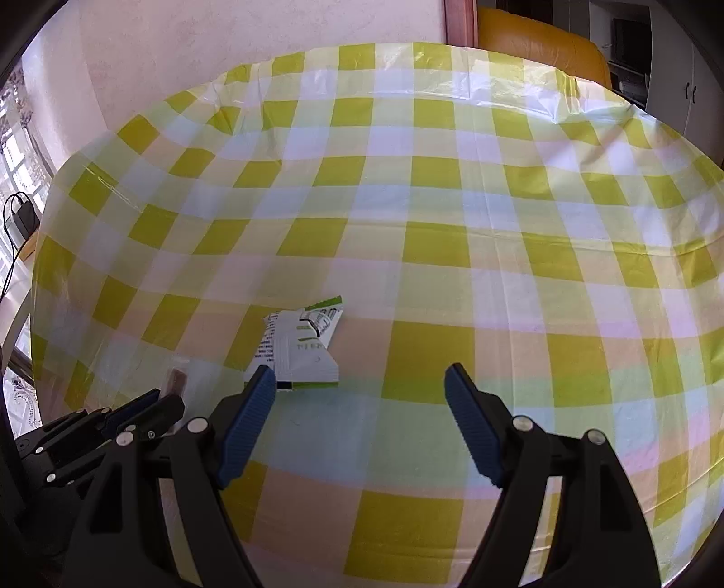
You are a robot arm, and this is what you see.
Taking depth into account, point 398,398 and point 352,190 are 222 millimetres apart.
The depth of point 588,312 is 170 millimetres.
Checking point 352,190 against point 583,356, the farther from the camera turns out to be point 352,190.
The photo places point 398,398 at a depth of 156 millimetres.
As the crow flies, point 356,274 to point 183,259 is 198 millimetres.
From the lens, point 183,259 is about 261 millimetres away.
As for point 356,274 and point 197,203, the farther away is point 197,203.
